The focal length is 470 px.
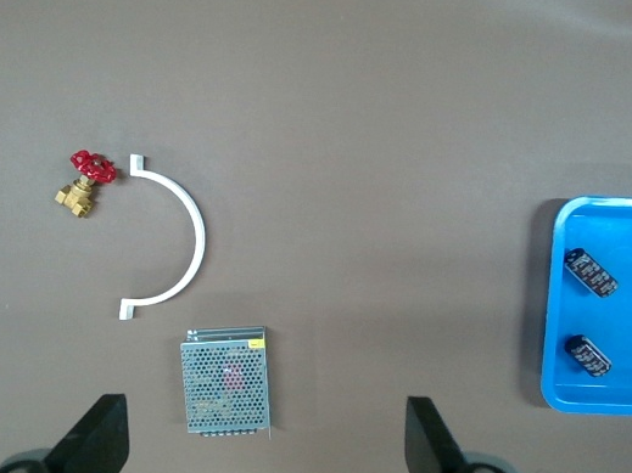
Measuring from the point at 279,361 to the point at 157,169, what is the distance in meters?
0.281

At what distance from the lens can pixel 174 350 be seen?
58.0 cm

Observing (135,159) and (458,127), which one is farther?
(458,127)

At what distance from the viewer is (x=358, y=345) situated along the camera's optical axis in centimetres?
59.2

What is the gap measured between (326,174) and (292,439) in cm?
33.8

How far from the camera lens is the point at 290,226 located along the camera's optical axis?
580 mm

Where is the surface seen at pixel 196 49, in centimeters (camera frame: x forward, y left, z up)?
(56.3, 14.4, 22.5)

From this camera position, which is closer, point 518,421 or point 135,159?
point 135,159

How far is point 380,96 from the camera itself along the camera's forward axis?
1.896 ft

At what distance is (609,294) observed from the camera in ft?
1.910

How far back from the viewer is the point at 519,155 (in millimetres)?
591

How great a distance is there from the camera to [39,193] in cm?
56.2

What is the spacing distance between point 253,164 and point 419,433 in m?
0.475

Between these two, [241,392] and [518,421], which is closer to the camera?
[241,392]

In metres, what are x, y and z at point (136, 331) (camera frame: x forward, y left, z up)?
(0.577, 0.224, -0.119)

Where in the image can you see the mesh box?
(224, 382)

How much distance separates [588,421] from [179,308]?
0.543 m

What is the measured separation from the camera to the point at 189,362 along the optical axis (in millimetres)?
544
